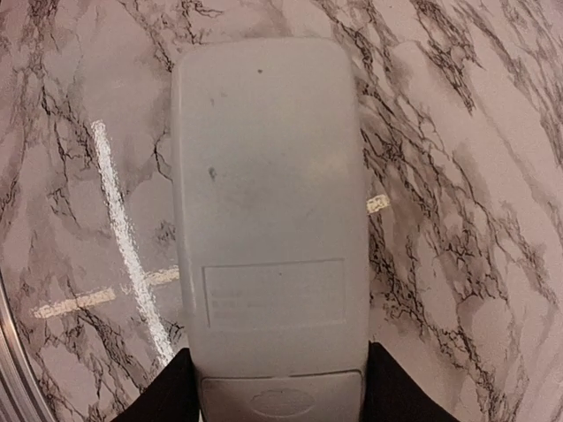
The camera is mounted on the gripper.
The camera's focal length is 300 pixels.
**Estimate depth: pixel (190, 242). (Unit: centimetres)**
7.8 centimetres.

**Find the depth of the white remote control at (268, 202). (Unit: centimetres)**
7.8 centimetres.

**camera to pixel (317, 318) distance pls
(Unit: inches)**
3.1 inches.

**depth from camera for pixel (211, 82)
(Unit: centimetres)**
7.7 centimetres.

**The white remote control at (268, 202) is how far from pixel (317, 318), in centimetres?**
3.3 centimetres.

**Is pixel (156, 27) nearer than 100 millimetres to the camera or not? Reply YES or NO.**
NO.

